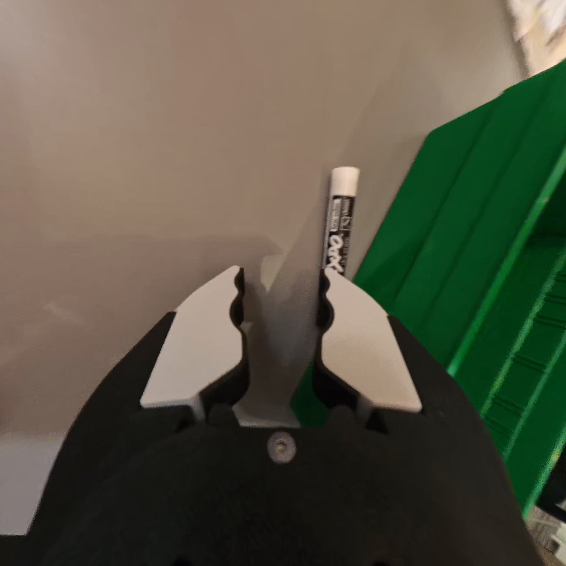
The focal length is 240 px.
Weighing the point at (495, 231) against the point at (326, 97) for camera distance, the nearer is the point at (495, 231).
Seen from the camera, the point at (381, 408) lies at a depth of 6 cm.
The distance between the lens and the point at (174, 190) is 14 cm.
